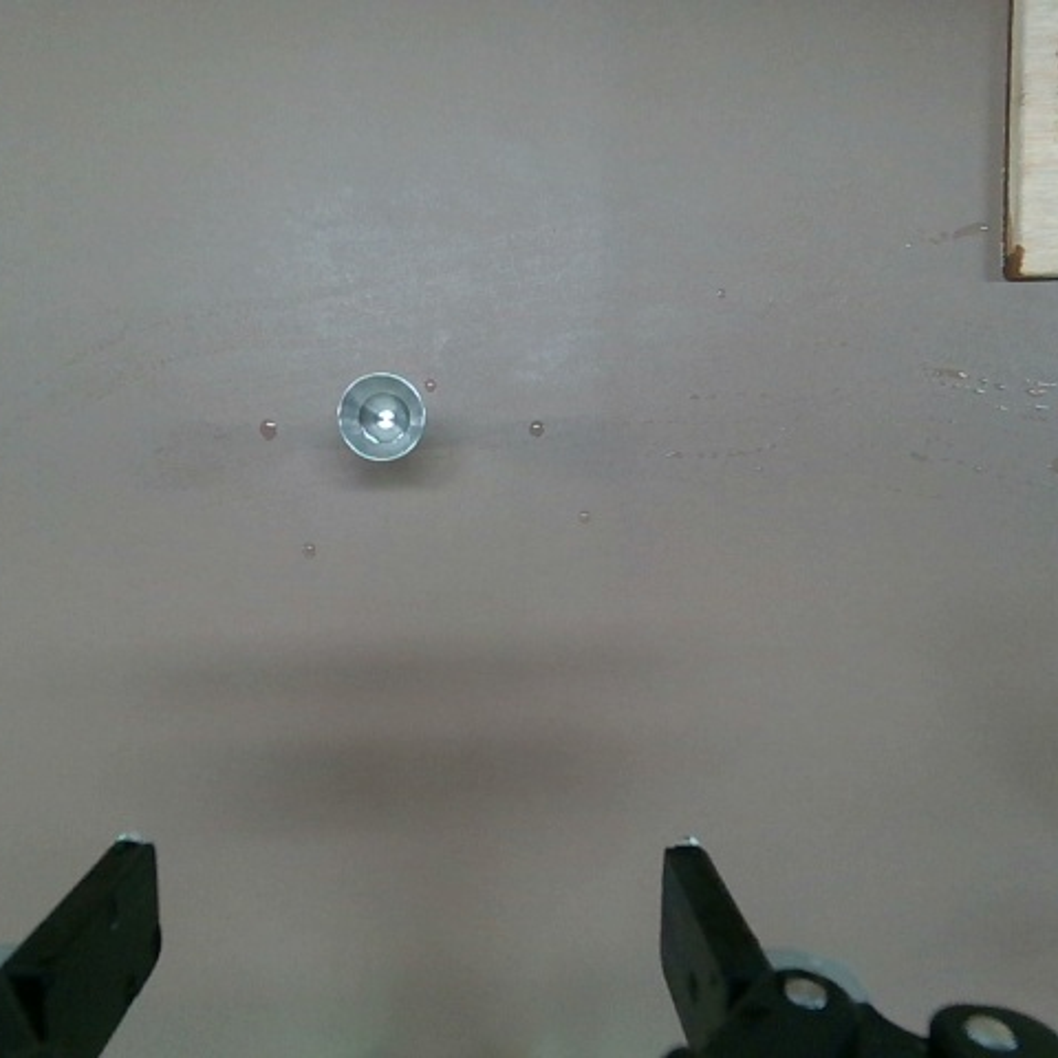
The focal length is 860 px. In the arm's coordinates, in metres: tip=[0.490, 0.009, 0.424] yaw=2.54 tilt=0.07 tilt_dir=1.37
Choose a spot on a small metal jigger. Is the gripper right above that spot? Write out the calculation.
Small metal jigger: at (384, 415)
Where the gripper would land: (436, 533)
Offset right in the picture ~ -0.028 m
Offset up in the picture ~ 0.083 m
Picture right, in the arm's axes = (cos(yaw), sin(yaw)) = (cos(2.54), sin(2.54)) = (-0.824, 0.566)
Picture up, in the arm's axes = (-sin(yaw), cos(yaw)) = (-0.566, -0.824)
Move = offset right * picture right + offset up * picture up = -0.028 * (-0.824, 0.566) + 0.083 * (-0.566, -0.824) = (-0.024, -0.084) m
New position = tip + move = (0.490, 0.009) + (-0.024, -0.084) = (0.466, -0.075) m
Distance to move = sqrt((-0.024)**2 + (-0.084)**2) = 0.087 m
Lined up (within 0.02 m)? 0.087 >= 0.02, so no
